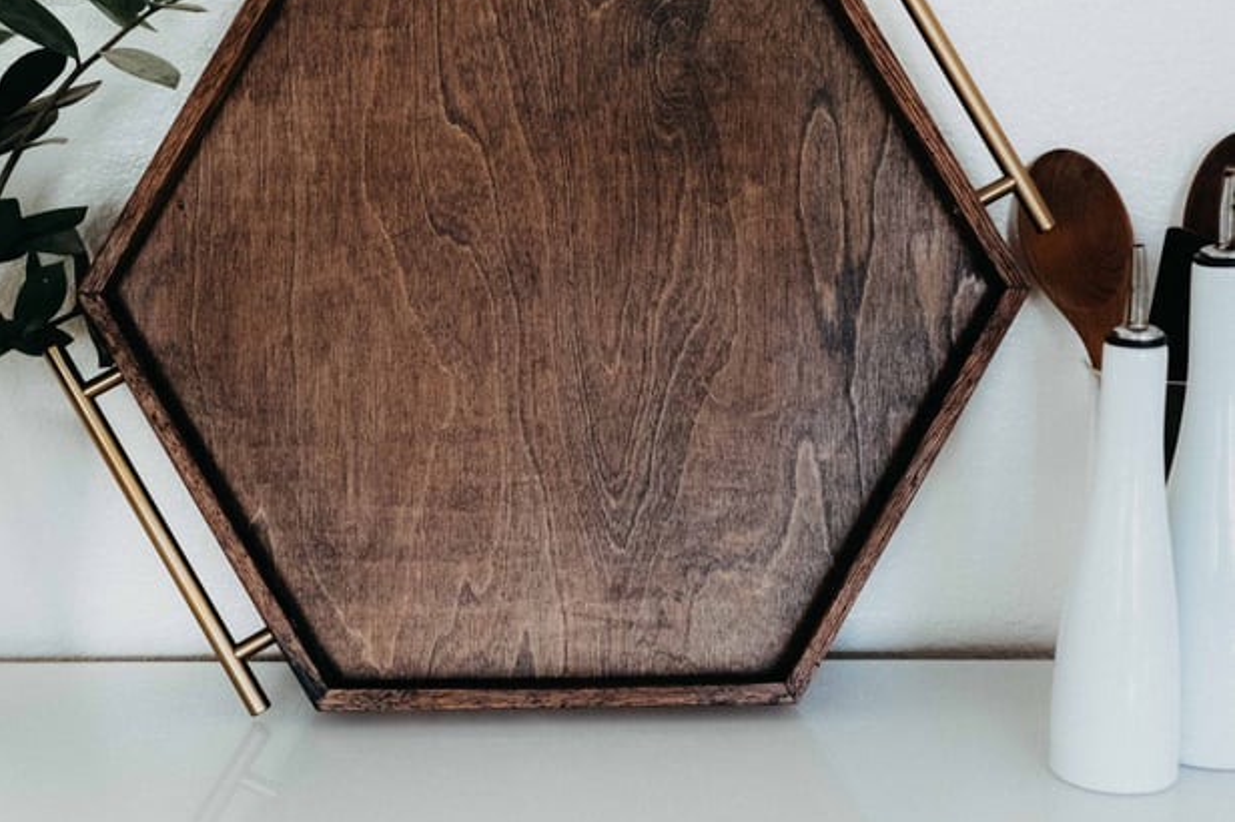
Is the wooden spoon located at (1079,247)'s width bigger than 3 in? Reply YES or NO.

NO

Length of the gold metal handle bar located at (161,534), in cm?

18.6

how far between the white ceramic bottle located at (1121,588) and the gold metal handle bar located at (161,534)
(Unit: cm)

41.3

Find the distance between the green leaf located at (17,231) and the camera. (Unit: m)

1.077

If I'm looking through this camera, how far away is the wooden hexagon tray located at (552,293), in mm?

1125

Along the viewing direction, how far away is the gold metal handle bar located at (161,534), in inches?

44.3

